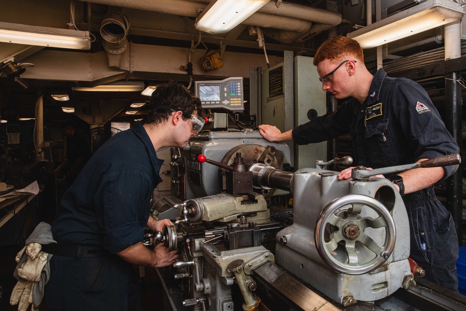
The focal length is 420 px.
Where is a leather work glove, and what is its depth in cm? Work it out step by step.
Position in the image: (33, 267)
Opposite edges: (23, 278), (47, 253)
Span in the image = √((47 − 23)² + (278 − 253)²) = 35 px
Actual span ≈ 12.3 cm
Distance = focal length × actual span / span in the image = 420 × 12.3 / 35 = 147.6 cm
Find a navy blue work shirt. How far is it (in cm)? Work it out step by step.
Position in the image: (386, 126)
Opposite edges: (295, 127), (446, 128)
Span in the image = √((446 − 295)² + (128 − 127)²) = 151 px
Actual span ≈ 56.6 cm
Distance = focal length × actual span / span in the image = 420 × 56.6 / 151 = 157.4 cm
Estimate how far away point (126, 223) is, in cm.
143.6
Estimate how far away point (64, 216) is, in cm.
157.1
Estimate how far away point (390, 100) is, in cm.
156.9
